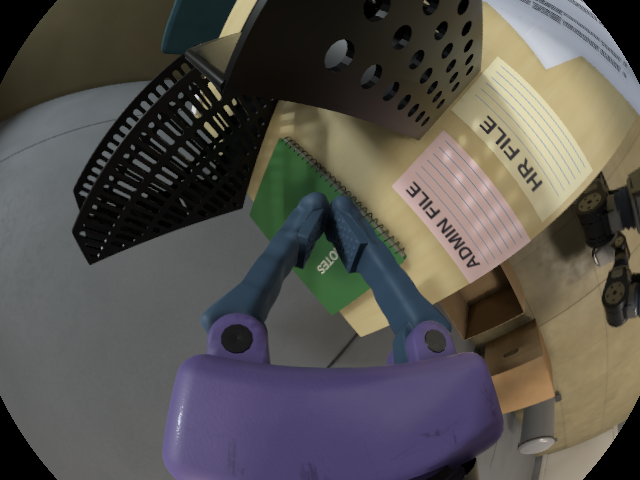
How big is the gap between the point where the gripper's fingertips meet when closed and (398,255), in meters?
0.108

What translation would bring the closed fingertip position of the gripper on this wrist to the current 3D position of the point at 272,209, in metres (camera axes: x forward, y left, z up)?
(0.168, 0.072, 0.027)

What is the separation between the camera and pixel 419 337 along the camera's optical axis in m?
0.062

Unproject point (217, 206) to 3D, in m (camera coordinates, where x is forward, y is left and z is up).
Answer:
(0.318, 0.166, 0.054)

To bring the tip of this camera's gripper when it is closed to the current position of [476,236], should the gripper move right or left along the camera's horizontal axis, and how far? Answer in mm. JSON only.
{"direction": "right", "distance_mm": 139}

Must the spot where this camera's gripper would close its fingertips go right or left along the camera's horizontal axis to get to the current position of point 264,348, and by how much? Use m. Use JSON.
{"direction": "left", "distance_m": 0.019}

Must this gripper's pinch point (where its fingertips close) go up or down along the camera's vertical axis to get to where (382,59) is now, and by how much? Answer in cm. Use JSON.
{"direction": "up", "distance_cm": 4.3}

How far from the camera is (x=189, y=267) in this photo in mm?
444

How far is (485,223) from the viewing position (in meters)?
0.151

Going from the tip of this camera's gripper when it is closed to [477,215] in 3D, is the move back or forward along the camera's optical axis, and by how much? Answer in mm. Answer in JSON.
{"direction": "forward", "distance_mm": 19}

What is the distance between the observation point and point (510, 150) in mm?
116

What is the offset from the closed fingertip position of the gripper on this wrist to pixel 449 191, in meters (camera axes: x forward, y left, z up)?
(0.029, -0.112, 0.026)

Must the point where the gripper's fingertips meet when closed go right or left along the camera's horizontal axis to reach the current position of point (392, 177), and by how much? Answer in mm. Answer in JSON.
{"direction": "right", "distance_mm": 67}

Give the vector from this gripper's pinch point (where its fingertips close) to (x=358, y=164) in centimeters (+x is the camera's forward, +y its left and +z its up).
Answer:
(7.7, -3.6, 6.2)

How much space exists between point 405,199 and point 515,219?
0.109 meters

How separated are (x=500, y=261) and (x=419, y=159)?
0.123 meters

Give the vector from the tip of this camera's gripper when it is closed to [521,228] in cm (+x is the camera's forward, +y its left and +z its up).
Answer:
(-0.6, -17.2, -0.7)

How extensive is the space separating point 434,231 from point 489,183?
7.1cm

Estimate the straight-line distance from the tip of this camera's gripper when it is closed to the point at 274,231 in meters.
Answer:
0.195

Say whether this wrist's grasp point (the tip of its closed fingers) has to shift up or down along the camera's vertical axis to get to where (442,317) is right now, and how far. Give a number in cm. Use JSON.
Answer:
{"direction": "down", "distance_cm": 4.8}
